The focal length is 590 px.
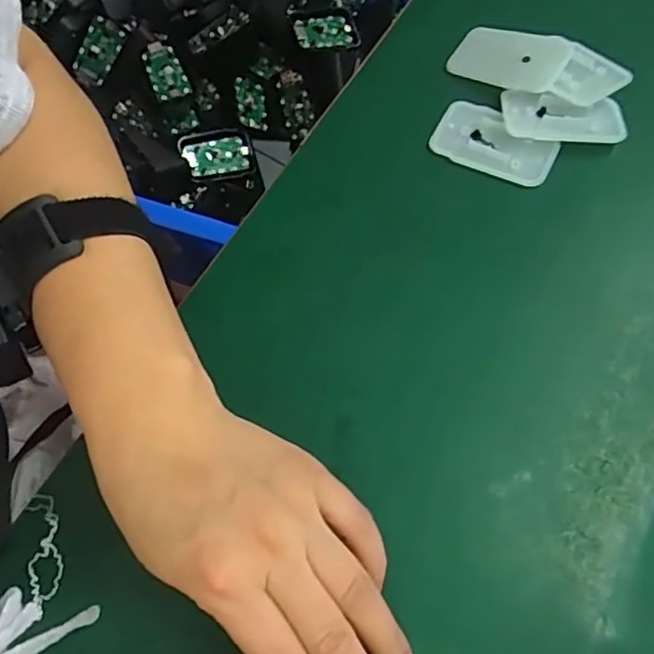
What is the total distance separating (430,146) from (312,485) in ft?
0.69

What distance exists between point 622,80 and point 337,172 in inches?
6.52

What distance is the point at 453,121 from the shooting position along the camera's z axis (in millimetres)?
342

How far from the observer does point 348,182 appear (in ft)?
1.13

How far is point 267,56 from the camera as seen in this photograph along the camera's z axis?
584mm

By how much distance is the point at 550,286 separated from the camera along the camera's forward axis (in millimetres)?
321

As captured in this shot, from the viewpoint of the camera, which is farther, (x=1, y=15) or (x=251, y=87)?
(x=251, y=87)

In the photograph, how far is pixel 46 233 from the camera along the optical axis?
0.25m

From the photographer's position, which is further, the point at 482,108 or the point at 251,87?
the point at 251,87

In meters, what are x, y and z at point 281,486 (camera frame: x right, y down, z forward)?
(-0.017, 0.061, 0.222)

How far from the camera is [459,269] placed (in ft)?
1.10

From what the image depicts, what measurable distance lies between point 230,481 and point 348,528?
0.05 m

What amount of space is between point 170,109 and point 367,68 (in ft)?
0.78

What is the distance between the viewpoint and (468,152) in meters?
0.34

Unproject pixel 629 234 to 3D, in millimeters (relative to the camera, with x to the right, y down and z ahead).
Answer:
(161, -49, 311)

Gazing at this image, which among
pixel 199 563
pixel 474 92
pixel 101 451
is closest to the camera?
pixel 199 563

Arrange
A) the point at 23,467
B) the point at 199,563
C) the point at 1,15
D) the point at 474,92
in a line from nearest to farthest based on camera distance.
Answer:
1. the point at 199,563
2. the point at 1,15
3. the point at 23,467
4. the point at 474,92

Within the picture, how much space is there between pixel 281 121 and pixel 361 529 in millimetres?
444

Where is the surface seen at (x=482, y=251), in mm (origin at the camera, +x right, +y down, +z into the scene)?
(88, -43, 332)

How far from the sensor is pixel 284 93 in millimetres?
567

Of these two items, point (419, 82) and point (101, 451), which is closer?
point (101, 451)

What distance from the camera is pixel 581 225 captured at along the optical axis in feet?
1.04

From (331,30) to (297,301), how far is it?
13.35 inches
